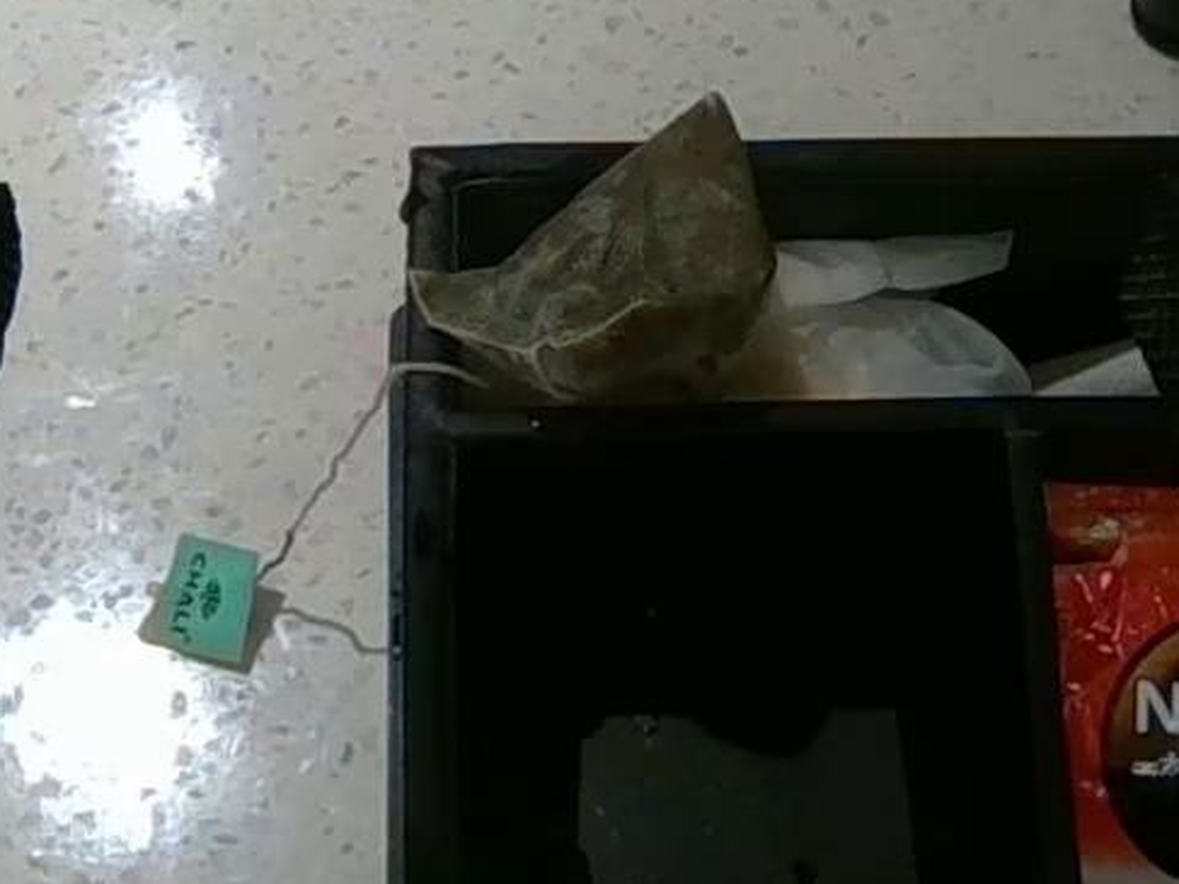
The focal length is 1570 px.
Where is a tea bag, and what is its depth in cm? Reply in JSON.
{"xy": [606, 313], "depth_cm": 19.6}
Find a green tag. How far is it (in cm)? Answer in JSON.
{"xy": [209, 599], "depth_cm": 27.4}
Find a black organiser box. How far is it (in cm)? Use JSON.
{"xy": [725, 592], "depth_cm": 24.0}
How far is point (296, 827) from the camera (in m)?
0.262
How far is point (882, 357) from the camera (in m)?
0.225
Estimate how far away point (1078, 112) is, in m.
0.336
